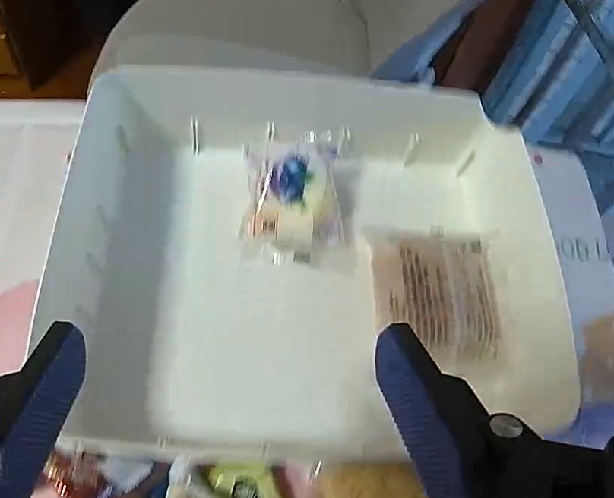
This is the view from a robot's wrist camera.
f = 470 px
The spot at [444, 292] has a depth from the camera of 0.303 metres.
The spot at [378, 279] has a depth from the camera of 0.327 metres.
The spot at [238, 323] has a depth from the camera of 0.319 metres.
